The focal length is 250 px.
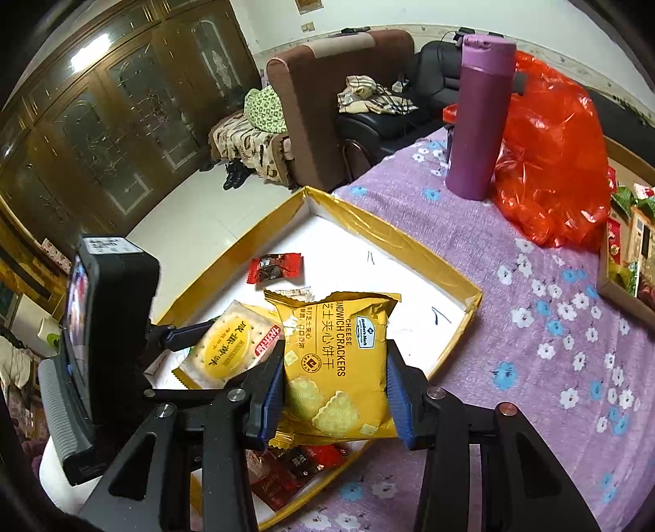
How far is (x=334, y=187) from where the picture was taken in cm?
147.0

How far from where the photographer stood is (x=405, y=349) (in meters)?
0.209

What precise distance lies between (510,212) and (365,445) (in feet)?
0.961

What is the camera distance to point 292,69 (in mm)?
788

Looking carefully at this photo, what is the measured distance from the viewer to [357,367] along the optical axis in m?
0.097

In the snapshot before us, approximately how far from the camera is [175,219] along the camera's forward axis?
186.7 centimetres

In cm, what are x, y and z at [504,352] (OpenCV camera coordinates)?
(15.7, 6.6, 18.7)

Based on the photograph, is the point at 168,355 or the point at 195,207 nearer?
the point at 168,355

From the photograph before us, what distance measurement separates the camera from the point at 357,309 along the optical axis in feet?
0.349

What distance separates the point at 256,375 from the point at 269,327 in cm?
10.8

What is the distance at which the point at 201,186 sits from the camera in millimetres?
2063

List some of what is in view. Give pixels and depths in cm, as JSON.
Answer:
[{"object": "biscuit packet", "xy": [229, 348], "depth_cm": 18.4}]

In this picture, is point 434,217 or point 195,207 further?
point 195,207

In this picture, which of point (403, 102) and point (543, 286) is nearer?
point (543, 286)

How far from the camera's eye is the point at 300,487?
5.96 inches

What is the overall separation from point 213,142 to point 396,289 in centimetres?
245.4

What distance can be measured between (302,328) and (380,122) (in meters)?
1.172

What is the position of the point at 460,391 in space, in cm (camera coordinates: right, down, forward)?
(10.8, 9.4, 18.1)
